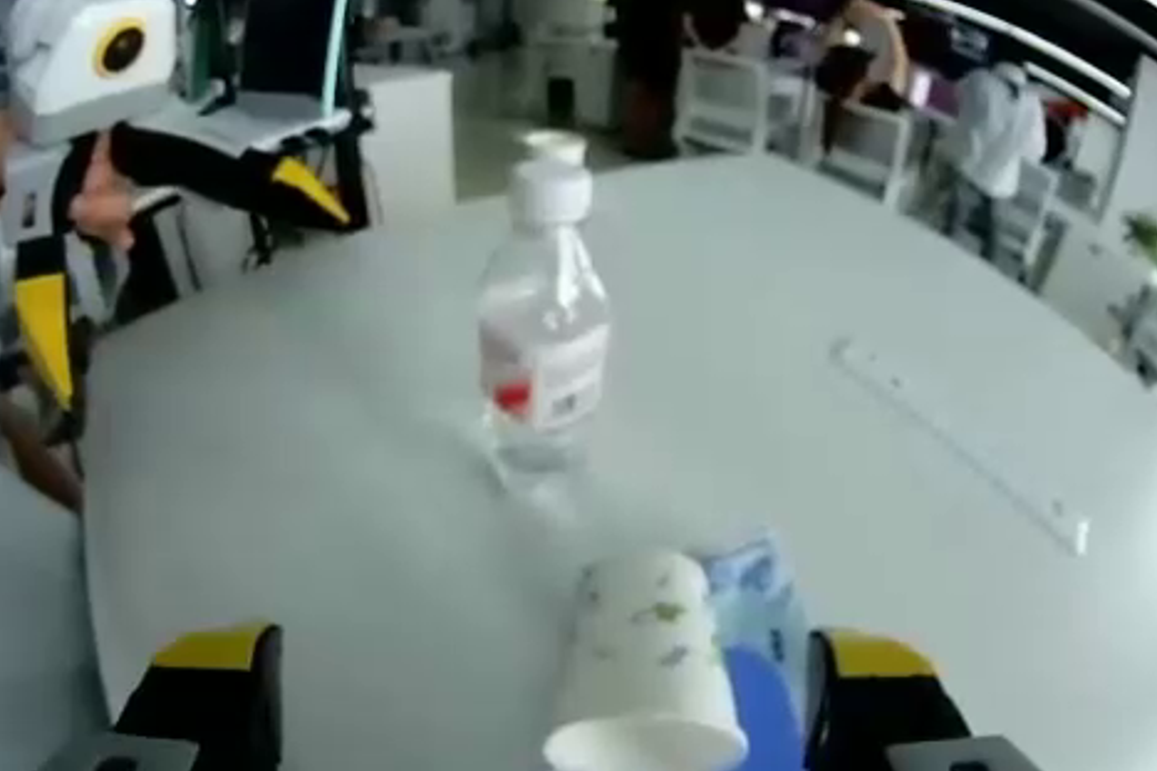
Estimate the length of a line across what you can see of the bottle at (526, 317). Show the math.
True span ~ 5.7 cm
Endpoints: (479, 317), (608, 317)
Span in the image = 608 - 479 = 129 px
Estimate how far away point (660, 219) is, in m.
0.60
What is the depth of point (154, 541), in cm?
25.4
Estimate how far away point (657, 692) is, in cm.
14.2
